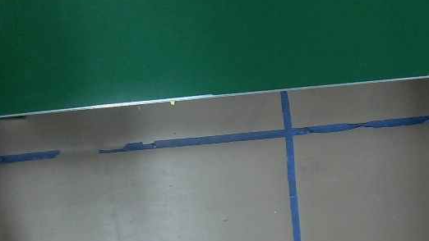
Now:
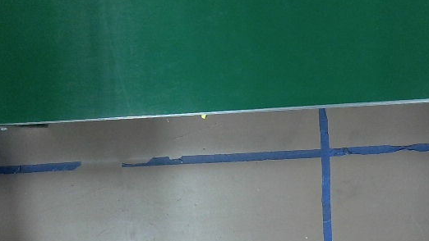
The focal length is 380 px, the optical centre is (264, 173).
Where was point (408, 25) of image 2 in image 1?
[354, 11]
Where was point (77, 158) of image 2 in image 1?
[56, 147]
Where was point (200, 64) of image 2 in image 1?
[164, 54]
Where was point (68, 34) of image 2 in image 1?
[37, 30]
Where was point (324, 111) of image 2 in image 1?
[285, 93]
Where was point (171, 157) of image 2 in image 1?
[144, 143]
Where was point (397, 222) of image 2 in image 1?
[357, 194]
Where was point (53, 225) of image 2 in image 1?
[38, 211]
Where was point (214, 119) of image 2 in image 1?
[182, 105]
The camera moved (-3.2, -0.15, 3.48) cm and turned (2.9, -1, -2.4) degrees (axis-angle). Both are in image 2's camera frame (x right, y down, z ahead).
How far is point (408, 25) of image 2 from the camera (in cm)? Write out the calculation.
Same point in image 1: (354, 11)
Lens distortion: small
With the camera's turn undone = (354, 11) rotated by (-2.9, 1, 2.4) degrees = (365, 37)
Disparity in x = 365 - 408 = -43 px
Pixels from centre = 365 - 264 = 101 px
Depth = (focal length * move right - pixels from centre * move ahead) / disparity = (380 * (-3.2) - 101 * 3.48) / (-43) = (-1216 - 351.48) / (-43) = -1567.48 / (-43) = 36.5 cm
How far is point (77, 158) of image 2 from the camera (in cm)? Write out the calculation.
Same point in image 1: (56, 147)
Lens distortion: small
With the camera's turn undone = (56, 147) rotated by (-2.9, 1, 2.4) degrees = (66, 158)
Disparity in x = 66 - 77 = -11 px
Pixels from centre = 66 - 264 = -198 px
Depth = (focal length * move right - pixels from centre * move ahead) / disparity = (380 * (-3.2) - (-198) * 3.48) / (-11) = (-1216 - (-689.04)) / (-11) = -526.96 / (-11) = 47.9 cm
